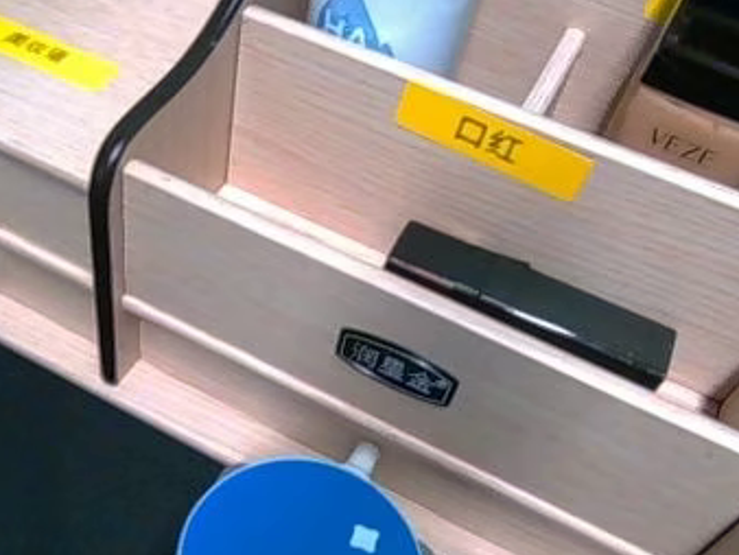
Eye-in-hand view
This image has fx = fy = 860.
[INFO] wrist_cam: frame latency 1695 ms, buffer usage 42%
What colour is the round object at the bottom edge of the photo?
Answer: Bright blue
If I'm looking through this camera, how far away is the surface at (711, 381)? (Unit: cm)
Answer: around 24.3 centimetres
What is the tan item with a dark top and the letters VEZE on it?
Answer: A cosmetics bottle
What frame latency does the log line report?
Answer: The log line reports a frame latency of 1695 ms.
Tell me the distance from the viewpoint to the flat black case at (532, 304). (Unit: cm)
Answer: around 23.4 centimetres
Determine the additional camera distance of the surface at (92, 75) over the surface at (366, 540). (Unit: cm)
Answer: around 5.1 centimetres
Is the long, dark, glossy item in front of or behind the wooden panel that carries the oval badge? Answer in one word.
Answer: Behind
